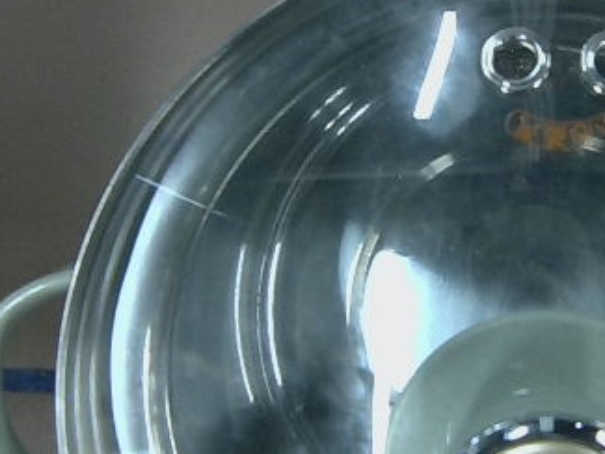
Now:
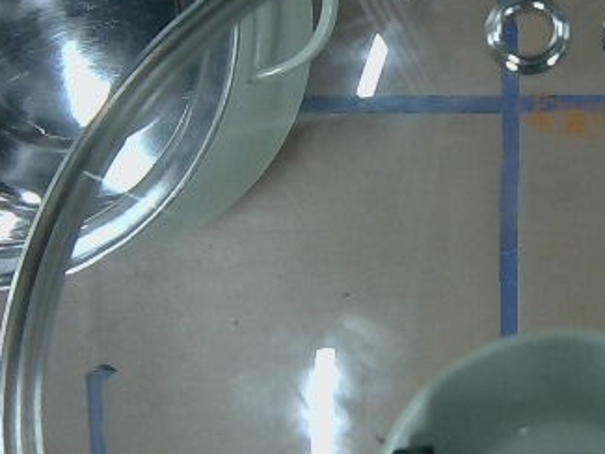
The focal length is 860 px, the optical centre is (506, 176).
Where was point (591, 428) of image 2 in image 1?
moved
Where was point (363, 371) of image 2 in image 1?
out of view
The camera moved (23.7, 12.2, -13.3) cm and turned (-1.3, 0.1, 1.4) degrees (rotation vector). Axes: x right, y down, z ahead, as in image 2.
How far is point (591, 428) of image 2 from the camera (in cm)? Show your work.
Match in image 1: it moved, so can't triangulate
Depth ≈ 14.0 cm
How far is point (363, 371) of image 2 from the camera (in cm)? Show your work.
Match in image 1: out of view, so can't triangulate
Depth ≈ 49.7 cm
